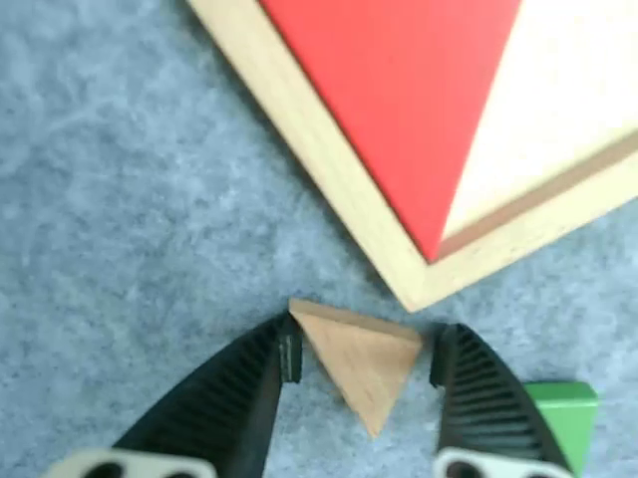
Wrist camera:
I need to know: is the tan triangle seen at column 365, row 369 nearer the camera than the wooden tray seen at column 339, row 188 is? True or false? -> false
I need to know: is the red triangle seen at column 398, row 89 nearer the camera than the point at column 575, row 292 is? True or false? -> true
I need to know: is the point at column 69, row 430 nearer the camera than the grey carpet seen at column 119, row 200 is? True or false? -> false
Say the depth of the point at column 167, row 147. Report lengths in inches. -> 3.9
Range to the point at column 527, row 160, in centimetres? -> 9.6
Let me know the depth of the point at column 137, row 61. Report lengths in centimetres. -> 9.1
